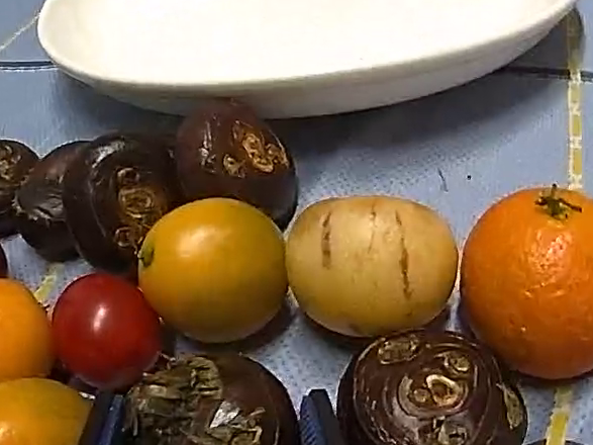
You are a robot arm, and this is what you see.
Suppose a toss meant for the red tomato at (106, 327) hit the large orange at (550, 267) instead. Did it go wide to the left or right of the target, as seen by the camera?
Right
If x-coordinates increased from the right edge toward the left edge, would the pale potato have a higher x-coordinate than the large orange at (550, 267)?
Yes
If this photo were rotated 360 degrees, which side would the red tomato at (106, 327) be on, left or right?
Left
